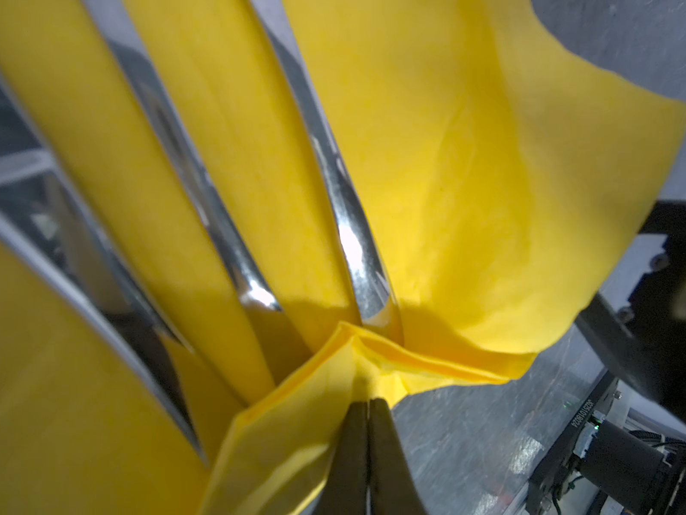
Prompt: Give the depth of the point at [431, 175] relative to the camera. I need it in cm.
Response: 8.2

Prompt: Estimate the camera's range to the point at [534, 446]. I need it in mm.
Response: 234

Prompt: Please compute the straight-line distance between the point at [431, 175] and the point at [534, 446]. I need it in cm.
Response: 26.4

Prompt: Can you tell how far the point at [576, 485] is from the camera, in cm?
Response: 29.3

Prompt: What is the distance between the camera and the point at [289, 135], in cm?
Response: 6.2

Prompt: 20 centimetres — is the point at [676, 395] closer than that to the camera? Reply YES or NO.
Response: YES.

